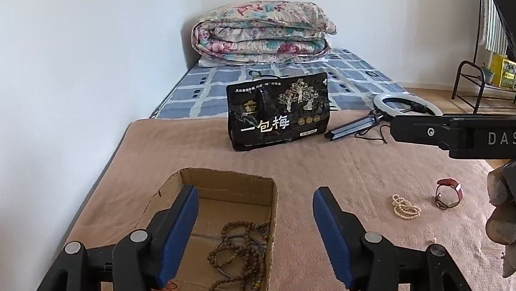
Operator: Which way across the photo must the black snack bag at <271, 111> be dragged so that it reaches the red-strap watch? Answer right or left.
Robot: Right.
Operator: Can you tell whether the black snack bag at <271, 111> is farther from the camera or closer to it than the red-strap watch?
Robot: Farther.
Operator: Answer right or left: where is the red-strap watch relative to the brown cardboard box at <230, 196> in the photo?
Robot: Right.
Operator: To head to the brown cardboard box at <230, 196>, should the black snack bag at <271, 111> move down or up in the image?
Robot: Down.
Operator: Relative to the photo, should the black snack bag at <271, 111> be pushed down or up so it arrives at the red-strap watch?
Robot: Down.
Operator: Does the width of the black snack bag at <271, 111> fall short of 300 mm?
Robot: Yes.
